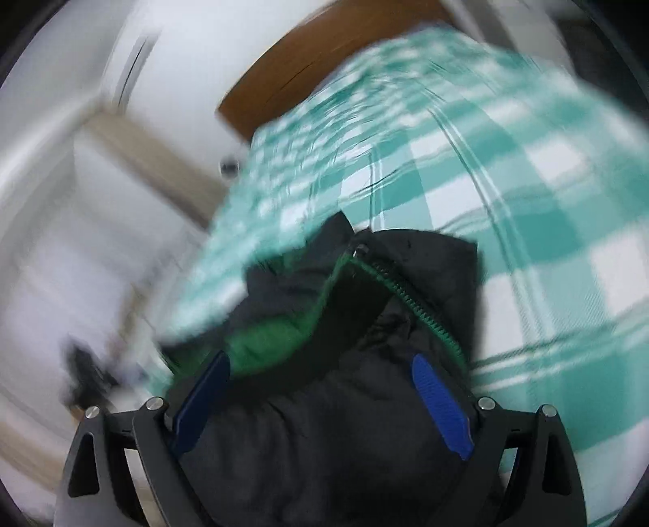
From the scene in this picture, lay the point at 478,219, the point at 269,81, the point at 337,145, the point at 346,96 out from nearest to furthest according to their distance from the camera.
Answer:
the point at 478,219
the point at 337,145
the point at 346,96
the point at 269,81

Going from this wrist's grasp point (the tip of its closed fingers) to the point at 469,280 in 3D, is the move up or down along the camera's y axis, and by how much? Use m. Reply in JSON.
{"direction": "up", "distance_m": 0.036}

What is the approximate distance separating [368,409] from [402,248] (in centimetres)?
15.8

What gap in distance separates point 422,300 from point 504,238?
0.390 ft

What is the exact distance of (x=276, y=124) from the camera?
133.8cm

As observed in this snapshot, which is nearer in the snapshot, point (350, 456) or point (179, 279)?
point (350, 456)

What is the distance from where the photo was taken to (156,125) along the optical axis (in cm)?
167.9

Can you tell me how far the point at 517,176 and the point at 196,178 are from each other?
2.558 meters

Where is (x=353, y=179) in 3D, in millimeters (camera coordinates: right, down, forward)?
(73, -211, 487)

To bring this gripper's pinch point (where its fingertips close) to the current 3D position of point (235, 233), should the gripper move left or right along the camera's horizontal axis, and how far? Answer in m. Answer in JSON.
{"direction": "left", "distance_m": 0.296}

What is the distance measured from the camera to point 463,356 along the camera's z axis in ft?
0.528

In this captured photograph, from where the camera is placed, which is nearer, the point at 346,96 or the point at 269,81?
the point at 346,96

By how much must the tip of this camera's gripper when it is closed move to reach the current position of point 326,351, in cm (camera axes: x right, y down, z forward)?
(0.7, 3.3, 10.6)

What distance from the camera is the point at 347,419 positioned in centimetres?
18.9

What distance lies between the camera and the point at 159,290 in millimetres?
1814

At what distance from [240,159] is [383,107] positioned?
5.727 ft

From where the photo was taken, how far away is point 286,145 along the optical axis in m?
1.171

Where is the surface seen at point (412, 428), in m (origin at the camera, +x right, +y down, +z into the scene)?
(0.072, 0.113, 0.156)

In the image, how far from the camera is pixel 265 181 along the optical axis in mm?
1003

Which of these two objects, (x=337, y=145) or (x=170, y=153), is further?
(x=170, y=153)

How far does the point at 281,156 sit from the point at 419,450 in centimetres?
122.8

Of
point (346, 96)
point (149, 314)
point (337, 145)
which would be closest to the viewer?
point (337, 145)

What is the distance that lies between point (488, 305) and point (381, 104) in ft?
2.655

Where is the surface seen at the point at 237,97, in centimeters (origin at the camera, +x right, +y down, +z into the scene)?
(-60.1, -136.7, 141.8)

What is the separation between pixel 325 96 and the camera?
3.464ft

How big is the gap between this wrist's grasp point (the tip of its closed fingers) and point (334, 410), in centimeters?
10.9

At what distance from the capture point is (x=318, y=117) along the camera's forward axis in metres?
1.111
